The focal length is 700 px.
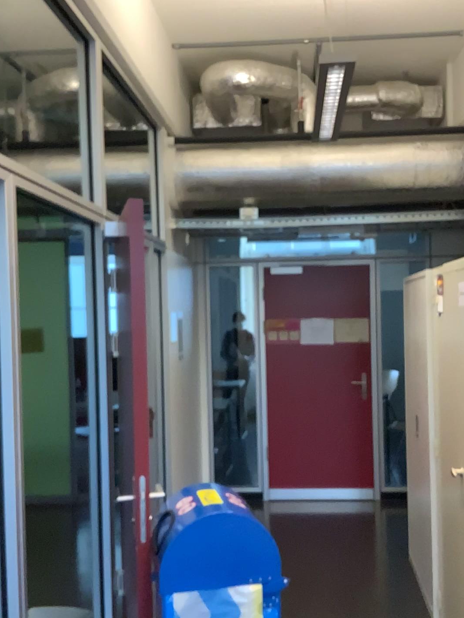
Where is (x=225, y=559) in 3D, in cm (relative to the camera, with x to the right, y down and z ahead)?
(-2, 76, 213)

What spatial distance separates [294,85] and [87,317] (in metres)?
2.55

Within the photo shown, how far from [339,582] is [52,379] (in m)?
2.22

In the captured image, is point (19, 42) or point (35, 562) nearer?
point (35, 562)

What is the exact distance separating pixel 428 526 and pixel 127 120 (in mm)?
3069

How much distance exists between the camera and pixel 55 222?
320cm

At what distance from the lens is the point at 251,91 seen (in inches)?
192

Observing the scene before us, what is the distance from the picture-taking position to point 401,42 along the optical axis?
4.99 metres

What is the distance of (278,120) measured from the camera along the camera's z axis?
4.99 m

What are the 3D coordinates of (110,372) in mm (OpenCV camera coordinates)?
(-569, 301, 3332)

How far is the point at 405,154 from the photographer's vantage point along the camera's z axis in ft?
15.8

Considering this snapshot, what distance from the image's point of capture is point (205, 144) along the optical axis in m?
4.98

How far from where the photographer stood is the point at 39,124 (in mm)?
4338

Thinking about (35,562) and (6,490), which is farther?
(35,562)

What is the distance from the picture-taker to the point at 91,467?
325 centimetres

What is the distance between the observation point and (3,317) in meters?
2.43

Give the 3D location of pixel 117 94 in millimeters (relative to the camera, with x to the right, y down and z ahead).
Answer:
(-679, -1272, 4240)

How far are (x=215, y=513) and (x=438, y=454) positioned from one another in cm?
189

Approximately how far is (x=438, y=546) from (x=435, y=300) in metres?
1.29

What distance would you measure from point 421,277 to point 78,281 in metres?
1.91

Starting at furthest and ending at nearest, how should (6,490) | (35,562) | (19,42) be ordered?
1. (19,42)
2. (35,562)
3. (6,490)

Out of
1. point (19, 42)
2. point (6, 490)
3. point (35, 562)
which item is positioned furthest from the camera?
point (19, 42)
